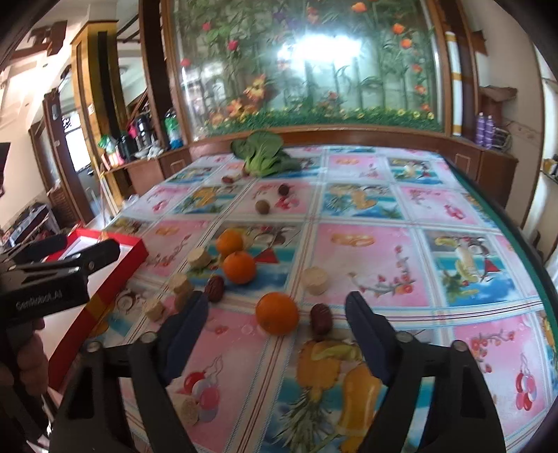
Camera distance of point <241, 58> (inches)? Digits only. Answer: 38.9
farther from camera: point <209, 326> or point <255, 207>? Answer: point <255, 207>
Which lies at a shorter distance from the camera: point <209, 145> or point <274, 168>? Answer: point <274, 168>
